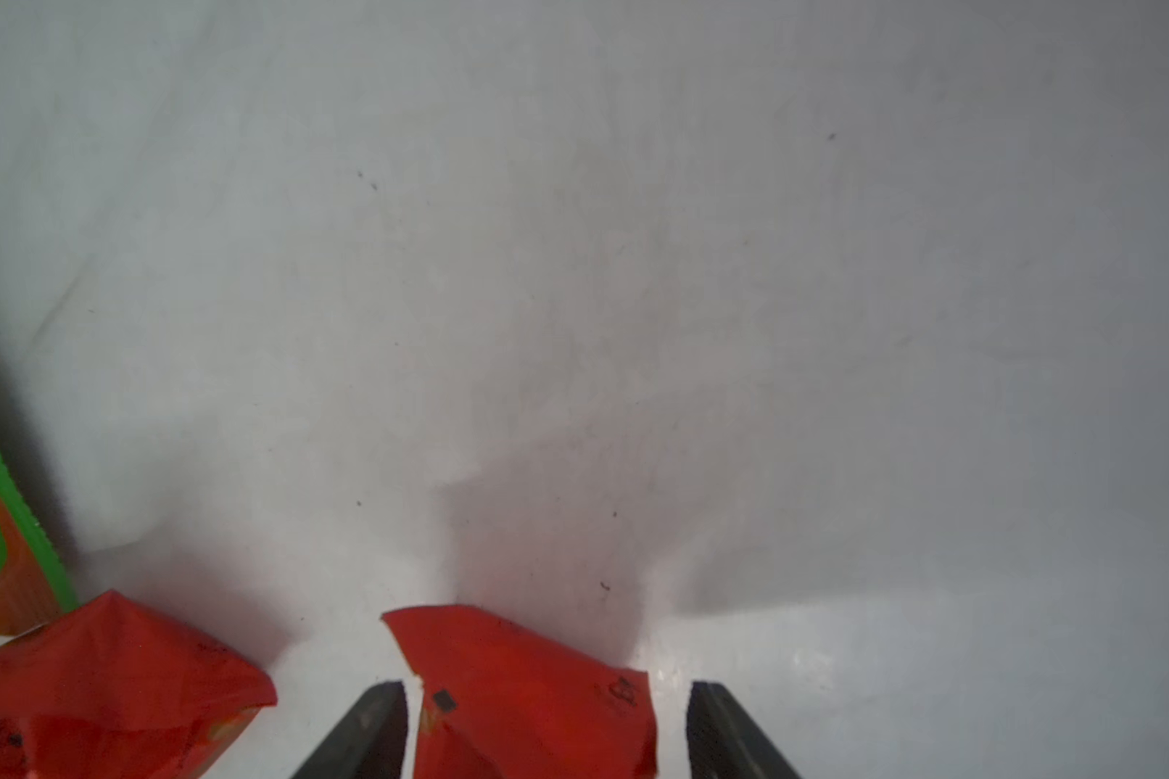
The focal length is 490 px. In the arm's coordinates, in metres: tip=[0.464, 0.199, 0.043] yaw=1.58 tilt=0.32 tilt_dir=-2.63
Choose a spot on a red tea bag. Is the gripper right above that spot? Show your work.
Red tea bag: at (531, 743)
Going straight down, the gripper lands at: (555, 711)
Gap right in the image ≈ -0.001 m
Gap up in the image ≈ 0.007 m (as if seen from straight overhead; perspective puts the point's pixel below the landing spot)
Image right, in the arm's axes = (cos(yaw), sin(yaw)) = (cos(1.58), sin(1.58)) = (-0.009, 1.000)
Image up, in the arm's axes = (-sin(yaw), cos(yaw)) = (-1.000, -0.009)
Move = gap right × image right + gap up × image up = -0.001 × (-0.009, 1.000) + 0.007 × (-1.000, -0.009) = (-0.007, -0.001) m
Target = tip + move = (0.464, 0.199) + (-0.007, -0.001) = (0.457, 0.198) m
Distance to move = √((-0.007)² + (-0.001)²) = 0.007 m
Lined up (within 0.02 m)? 0.007 < 0.02, so yes
